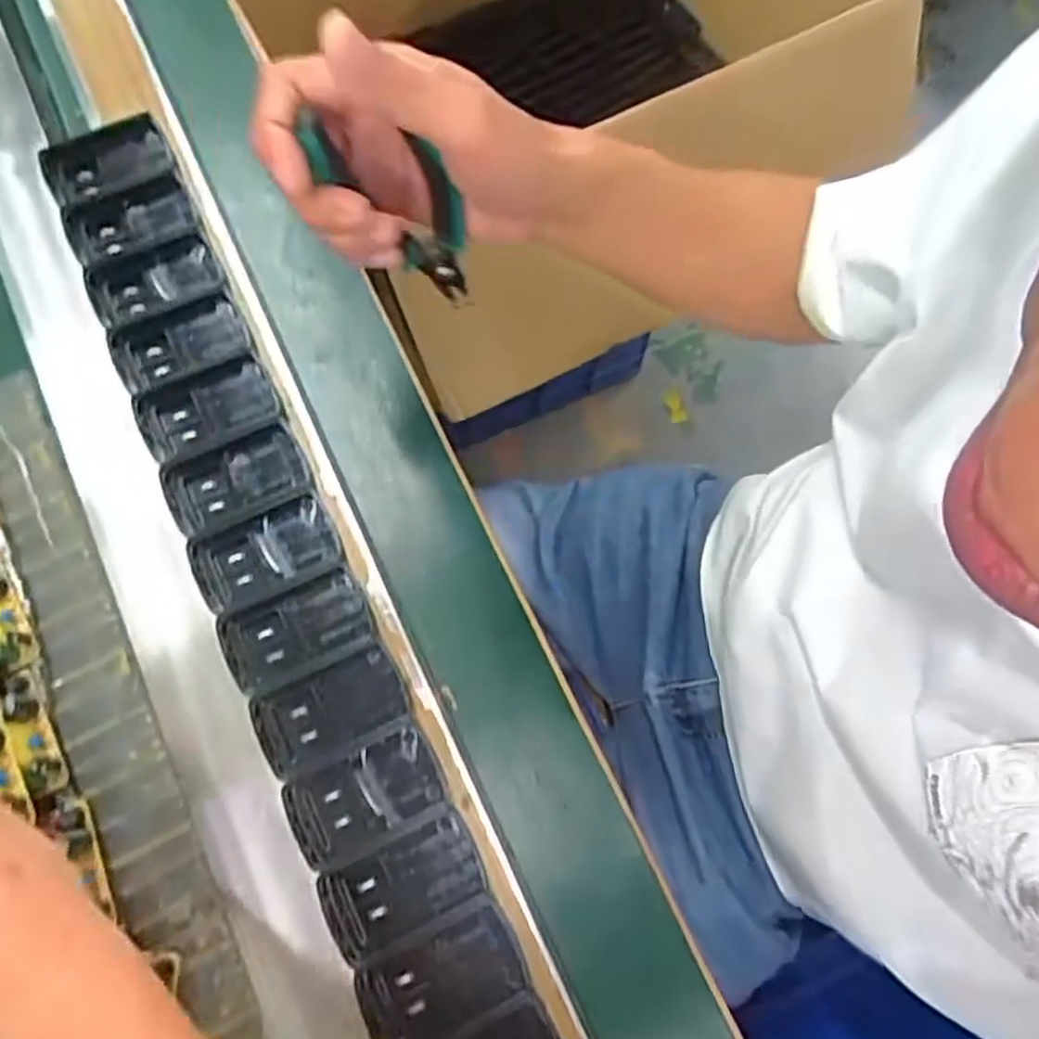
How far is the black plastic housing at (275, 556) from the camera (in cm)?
37.3
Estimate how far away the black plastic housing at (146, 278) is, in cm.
42.2
